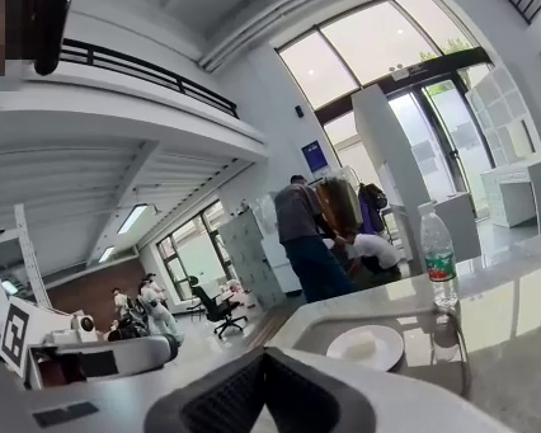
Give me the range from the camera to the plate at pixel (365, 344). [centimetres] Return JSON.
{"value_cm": 32.1}
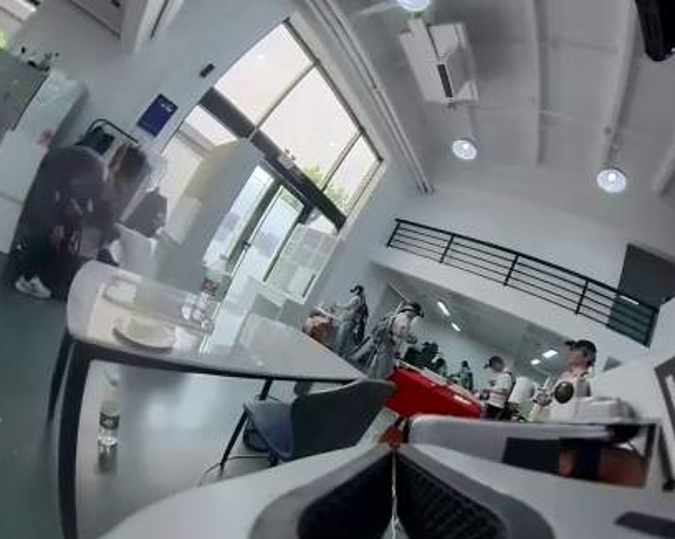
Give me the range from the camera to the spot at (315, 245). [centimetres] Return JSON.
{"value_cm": 403.7}
